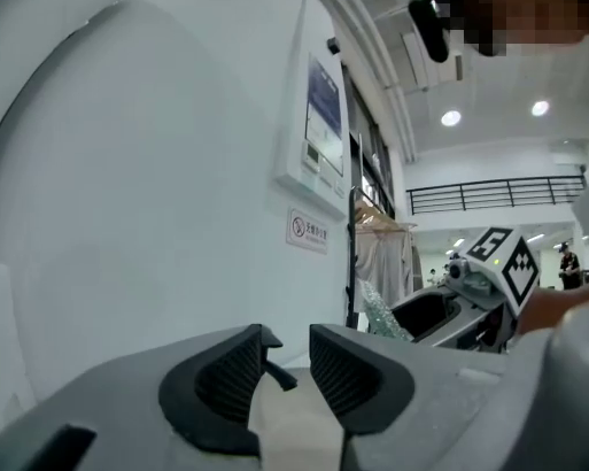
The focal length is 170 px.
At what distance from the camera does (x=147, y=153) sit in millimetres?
234

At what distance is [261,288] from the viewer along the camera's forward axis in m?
0.43

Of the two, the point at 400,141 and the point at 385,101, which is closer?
the point at 385,101

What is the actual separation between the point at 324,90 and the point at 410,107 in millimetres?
4984

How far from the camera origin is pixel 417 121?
3.97m

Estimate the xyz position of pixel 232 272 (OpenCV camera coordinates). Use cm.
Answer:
(-14.0, 8.4, 37.2)

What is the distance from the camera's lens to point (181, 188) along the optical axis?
11.43 inches

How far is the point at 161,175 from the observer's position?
10.12 inches

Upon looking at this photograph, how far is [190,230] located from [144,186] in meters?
0.12

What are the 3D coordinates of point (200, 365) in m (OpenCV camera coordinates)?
(-0.037, 0.051, 0.053)

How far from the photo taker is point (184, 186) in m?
0.29

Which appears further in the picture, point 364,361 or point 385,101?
point 385,101

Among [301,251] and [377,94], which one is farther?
[377,94]

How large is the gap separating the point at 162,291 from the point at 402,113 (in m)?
5.37

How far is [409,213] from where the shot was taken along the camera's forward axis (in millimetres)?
5117

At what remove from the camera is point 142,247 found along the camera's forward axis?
0.23m

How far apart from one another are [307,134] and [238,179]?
1.105 ft

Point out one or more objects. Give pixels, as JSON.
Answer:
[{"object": "pan handle", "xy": [277, 377]}]
